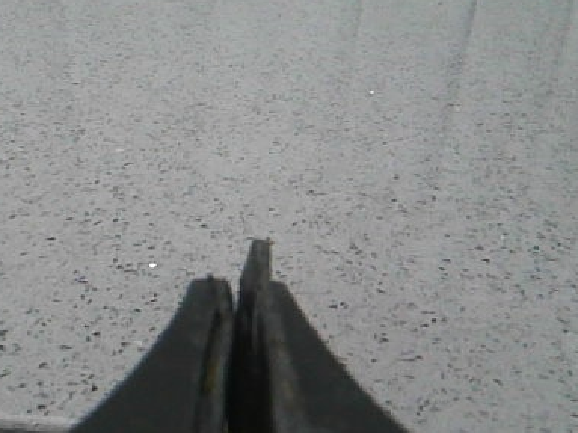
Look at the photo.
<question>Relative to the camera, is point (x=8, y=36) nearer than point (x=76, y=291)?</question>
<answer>No.</answer>
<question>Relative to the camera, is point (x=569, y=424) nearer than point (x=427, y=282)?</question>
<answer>Yes.</answer>
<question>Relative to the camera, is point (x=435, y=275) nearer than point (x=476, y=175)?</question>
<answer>Yes.</answer>
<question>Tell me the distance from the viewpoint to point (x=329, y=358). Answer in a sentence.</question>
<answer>Relative to the camera, point (x=329, y=358) sits at a depth of 0.10m.</answer>
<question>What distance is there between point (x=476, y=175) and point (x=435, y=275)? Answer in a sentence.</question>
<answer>A string stretched from point (x=476, y=175) to point (x=435, y=275) would measure 0.08m.</answer>
